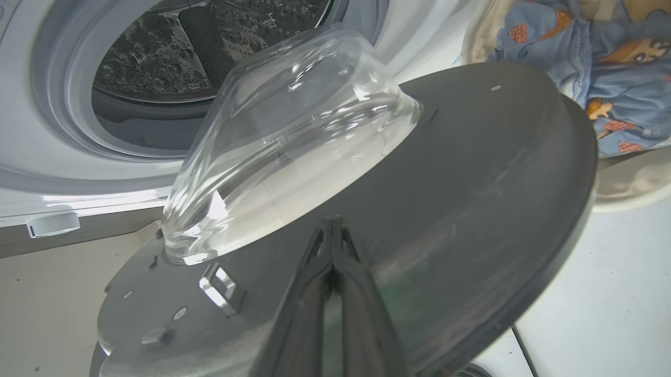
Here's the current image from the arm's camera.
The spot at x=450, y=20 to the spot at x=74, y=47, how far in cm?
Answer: Taking depth into account, the spot at x=450, y=20 and the spot at x=74, y=47 are 32.5 cm apart.
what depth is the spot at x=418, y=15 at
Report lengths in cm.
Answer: From the lens, the spot at x=418, y=15 is about 25.3 cm away.
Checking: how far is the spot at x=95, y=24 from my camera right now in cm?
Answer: As far as I can tell, the spot at x=95, y=24 is 14.1 cm from the camera.
